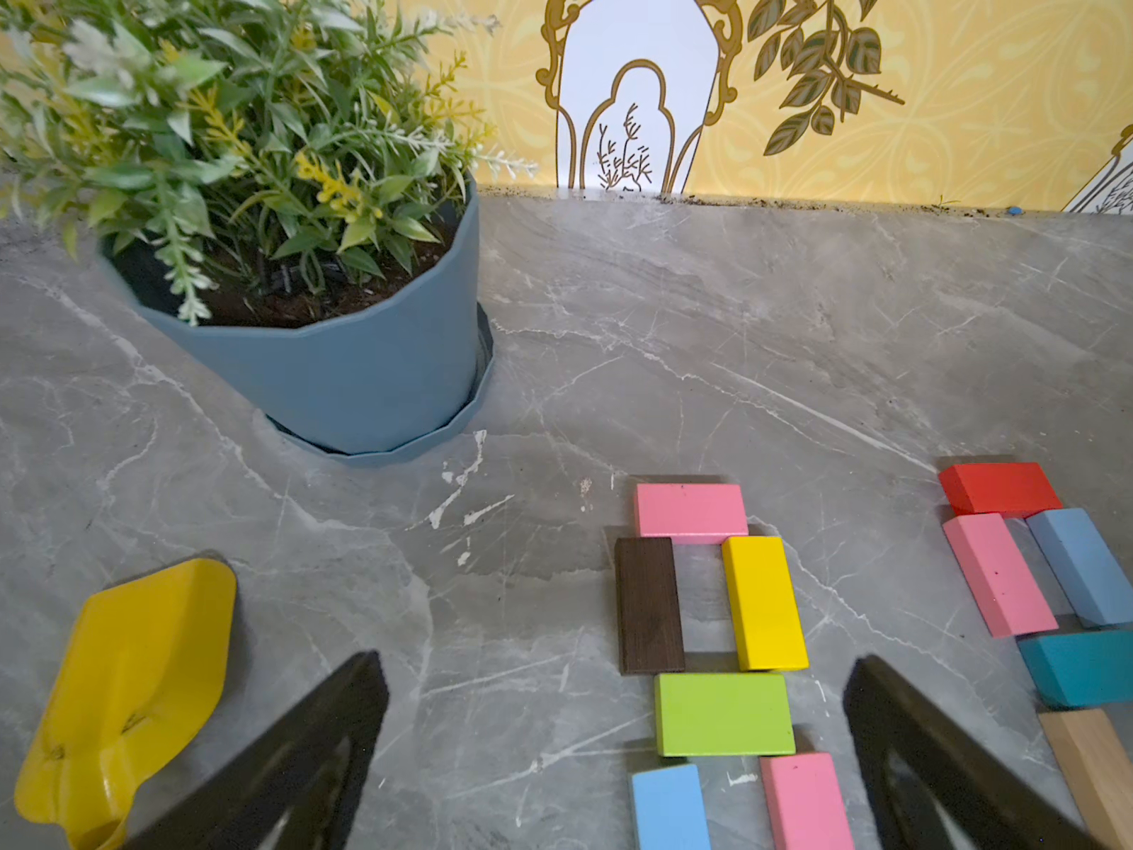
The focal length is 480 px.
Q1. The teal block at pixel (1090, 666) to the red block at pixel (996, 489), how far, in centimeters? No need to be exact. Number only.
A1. 9

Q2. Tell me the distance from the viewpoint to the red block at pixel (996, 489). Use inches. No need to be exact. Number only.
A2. 11

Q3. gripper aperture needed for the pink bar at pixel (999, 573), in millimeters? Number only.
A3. 35

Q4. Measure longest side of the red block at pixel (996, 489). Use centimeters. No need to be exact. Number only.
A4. 7

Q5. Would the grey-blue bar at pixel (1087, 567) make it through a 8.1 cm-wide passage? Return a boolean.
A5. True

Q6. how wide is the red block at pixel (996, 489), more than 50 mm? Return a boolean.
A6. False

